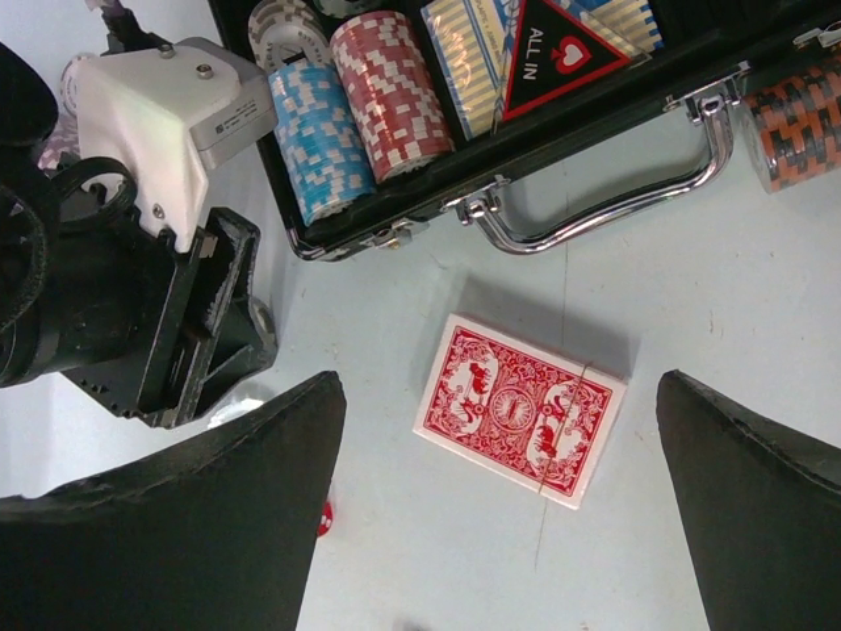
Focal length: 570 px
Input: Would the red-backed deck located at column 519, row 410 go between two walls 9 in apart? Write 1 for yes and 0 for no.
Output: 1
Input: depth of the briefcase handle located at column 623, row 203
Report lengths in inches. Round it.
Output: ~10 in
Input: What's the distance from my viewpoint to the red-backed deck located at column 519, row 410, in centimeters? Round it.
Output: ~27 cm
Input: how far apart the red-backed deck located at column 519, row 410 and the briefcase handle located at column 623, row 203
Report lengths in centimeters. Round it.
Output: ~11 cm
